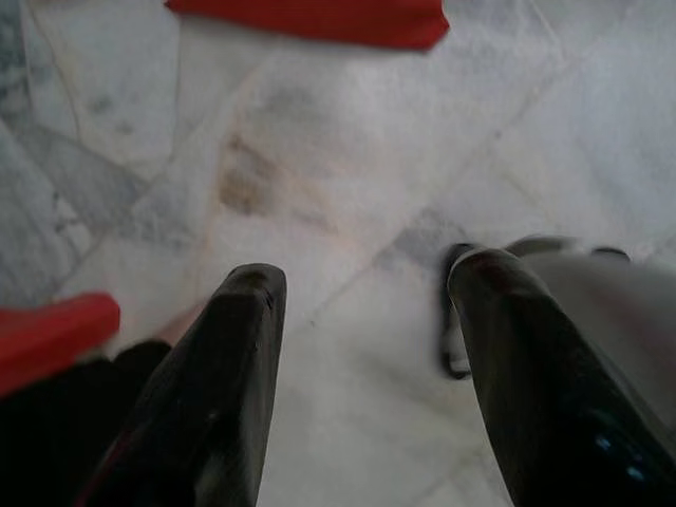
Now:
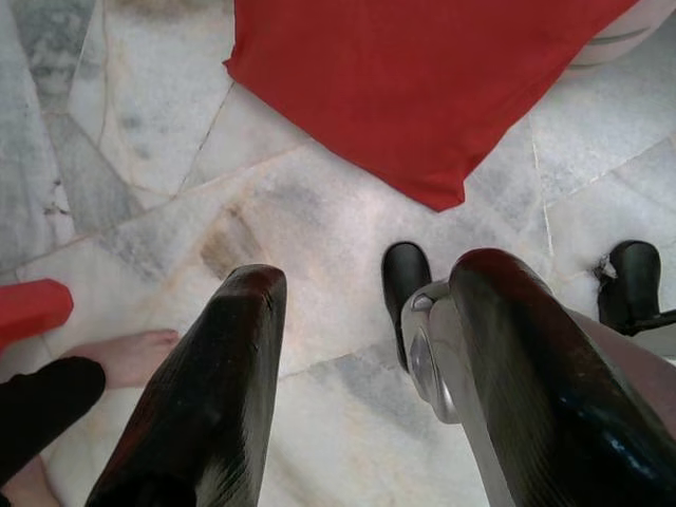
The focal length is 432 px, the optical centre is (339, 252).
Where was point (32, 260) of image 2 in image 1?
[62, 282]
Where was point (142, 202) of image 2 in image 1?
[143, 176]
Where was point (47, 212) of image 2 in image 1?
[58, 229]
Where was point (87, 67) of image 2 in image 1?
[38, 71]
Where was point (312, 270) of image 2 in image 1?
[333, 165]
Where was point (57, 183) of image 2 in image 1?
[56, 196]
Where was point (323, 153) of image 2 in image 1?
[295, 46]
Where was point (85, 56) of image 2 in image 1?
[31, 62]
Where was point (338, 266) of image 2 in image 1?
[356, 149]
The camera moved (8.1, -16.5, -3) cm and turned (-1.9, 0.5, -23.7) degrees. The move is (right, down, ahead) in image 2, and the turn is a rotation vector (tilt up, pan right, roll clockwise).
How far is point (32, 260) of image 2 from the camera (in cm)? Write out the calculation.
Same point in image 1: (62, 282)
Lens distortion: small
Corrected for the turn = (62, 282) rotated by (1.9, -0.5, 23.7) degrees = (70, 153)
Shift in y = 153 − 260 = -107 px
Pixels from centre = 153 − 252 = -99 px
Depth = (focal length × move down − pixels from centre × move ahead) / shift = (432 × (-16.5) − (-99) × (-3)) / (-107) = (-7128 − 297) / (-107) = -7425 / (-107) = 69.4 cm
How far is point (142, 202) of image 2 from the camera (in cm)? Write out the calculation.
Same point in image 1: (143, 176)
Lens distortion: small
Corrected for the turn = (143, 176) rotated by (1.9, -0.5, 23.7) degrees = (187, 87)
Shift in y = 87 − 202 = -115 px
Pixels from centre = 87 − 252 = -165 px
Depth = (focal length × move down − pixels from centre × move ahead) / shift = (432 × (-16.5) − (-165) × (-3)) / (-115) = (-7128 − 495) / (-115) = -7623 / (-115) = 66.3 cm
